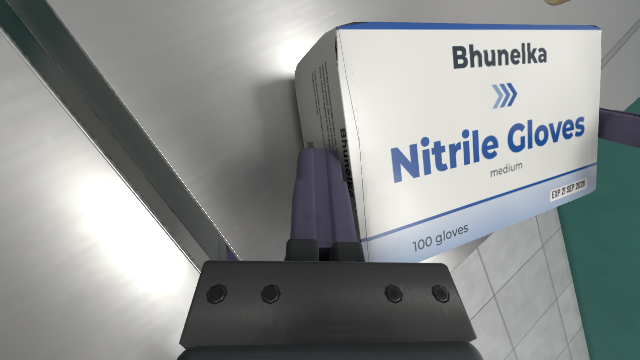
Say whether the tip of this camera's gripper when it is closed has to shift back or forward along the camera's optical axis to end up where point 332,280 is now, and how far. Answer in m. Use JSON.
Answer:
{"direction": "back", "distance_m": 0.064}

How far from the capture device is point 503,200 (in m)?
0.15

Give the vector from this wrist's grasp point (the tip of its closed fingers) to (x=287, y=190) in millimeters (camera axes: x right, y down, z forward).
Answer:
(-22, 18, 51)

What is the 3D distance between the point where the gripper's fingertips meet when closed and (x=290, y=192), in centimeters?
5.9

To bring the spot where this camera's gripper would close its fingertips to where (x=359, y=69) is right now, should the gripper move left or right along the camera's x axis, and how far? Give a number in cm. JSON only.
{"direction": "right", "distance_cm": 1.9}

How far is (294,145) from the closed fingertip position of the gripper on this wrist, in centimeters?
5.3

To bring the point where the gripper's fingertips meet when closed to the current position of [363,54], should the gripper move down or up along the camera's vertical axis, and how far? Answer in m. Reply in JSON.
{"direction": "up", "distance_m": 0.045}

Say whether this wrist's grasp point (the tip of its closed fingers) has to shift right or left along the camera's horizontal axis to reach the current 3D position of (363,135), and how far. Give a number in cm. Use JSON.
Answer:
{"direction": "right", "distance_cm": 2.1}

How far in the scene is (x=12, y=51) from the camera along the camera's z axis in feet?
0.46

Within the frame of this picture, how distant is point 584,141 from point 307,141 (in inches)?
7.87

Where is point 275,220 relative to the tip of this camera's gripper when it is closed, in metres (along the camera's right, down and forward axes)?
(-0.031, 0.039, 0.050)

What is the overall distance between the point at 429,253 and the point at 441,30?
0.376 feet

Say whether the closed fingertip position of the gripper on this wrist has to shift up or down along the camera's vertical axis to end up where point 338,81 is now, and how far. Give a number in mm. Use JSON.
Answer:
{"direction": "up", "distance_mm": 33}

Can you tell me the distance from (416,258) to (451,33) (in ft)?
0.38

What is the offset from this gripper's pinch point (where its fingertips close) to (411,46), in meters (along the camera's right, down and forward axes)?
(0.045, -0.053, -0.011)

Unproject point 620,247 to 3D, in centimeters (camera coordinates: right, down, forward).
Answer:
(206.7, 46.4, 172.6)

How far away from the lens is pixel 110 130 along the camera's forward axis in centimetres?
19.5

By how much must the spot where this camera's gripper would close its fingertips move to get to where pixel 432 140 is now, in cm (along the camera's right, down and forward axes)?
(5.9, -1.0, -0.1)

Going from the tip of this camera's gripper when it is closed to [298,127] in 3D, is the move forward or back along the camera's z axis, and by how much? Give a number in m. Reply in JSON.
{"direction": "forward", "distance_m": 0.048}

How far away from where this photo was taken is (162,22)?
0.463 ft
